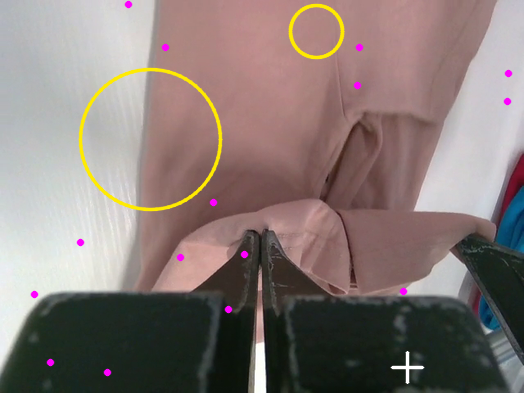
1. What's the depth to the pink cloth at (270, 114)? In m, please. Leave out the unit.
0.204
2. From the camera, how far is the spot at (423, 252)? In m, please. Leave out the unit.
0.213
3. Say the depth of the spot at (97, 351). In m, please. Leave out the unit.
0.030
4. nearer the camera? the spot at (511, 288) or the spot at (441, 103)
spot at (511, 288)
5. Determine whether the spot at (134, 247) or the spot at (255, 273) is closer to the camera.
spot at (255, 273)
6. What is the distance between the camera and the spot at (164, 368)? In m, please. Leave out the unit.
0.029
